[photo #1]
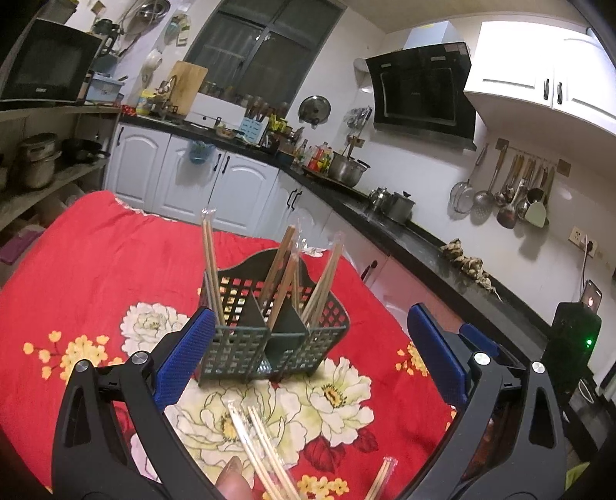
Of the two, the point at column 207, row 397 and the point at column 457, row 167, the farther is the point at column 457, row 167.
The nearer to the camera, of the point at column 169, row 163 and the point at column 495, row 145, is the point at column 495, row 145.
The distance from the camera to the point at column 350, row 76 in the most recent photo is 76.7 inches.
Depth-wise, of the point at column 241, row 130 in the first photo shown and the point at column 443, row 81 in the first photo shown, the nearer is the point at column 443, row 81 in the first photo shown.
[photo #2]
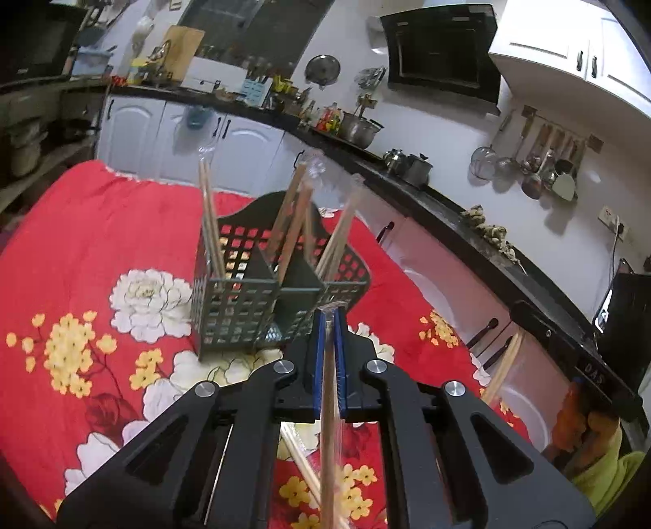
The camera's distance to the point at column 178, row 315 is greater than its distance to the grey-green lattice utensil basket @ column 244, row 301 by 1.4 inches.
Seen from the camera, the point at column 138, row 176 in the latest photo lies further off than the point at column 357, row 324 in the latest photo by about 34.6 inches.
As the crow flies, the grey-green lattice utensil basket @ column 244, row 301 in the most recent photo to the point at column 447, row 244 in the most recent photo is 19.0 inches.
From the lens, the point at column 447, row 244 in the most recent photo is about 20.9 inches away.
